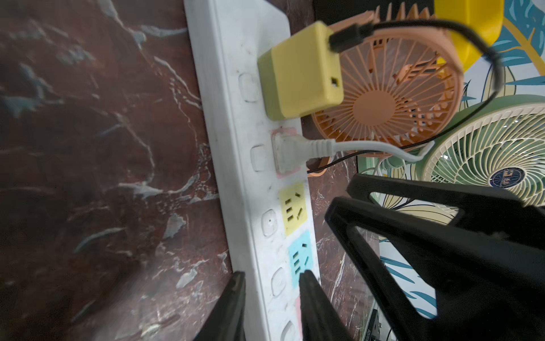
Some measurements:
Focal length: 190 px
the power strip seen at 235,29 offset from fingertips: left: 2 cm / up: 11 cm / forward: 7 cm
